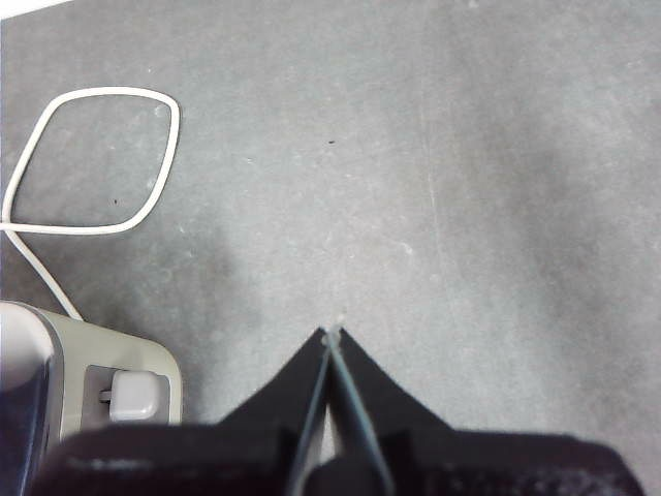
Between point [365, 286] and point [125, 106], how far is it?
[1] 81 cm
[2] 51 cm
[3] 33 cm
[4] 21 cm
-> [3] 33 cm
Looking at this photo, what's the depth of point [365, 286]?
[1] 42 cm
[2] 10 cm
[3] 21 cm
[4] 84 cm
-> [1] 42 cm
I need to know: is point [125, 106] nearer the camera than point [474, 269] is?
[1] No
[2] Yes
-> [1] No
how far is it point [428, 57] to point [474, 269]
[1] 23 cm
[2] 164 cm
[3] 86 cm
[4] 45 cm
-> [1] 23 cm
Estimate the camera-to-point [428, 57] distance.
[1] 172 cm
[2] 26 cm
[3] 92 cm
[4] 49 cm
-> [4] 49 cm
